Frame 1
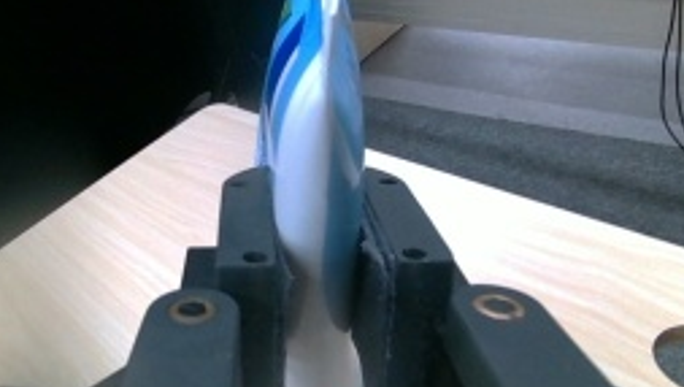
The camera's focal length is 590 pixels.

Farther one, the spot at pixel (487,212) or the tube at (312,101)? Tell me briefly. Farther: the spot at pixel (487,212)
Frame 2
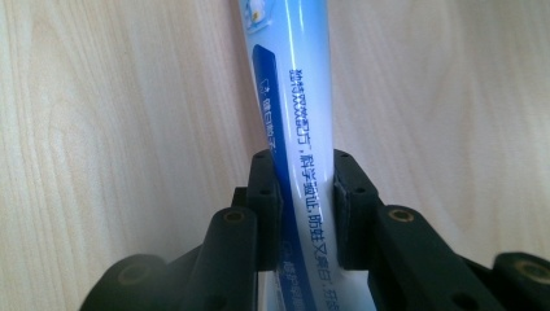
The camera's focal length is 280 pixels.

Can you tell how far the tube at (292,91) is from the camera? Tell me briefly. Roughly 7.9cm.
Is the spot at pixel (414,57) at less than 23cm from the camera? Yes.
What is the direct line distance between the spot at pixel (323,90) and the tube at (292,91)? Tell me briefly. Around 0.9cm.
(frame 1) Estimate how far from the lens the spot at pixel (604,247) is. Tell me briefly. 45.5cm.
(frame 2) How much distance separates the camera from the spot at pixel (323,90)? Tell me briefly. About 8.0cm.
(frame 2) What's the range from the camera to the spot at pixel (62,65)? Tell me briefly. Estimated at 12.8cm.
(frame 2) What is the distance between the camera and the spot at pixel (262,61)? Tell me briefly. Depth: 8.1cm.
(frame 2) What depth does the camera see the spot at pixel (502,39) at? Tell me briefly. Maybe 13.9cm.
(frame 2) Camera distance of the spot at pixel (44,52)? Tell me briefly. I'd say 12.7cm.
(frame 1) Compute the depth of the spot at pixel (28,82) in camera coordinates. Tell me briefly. Around 120.2cm.
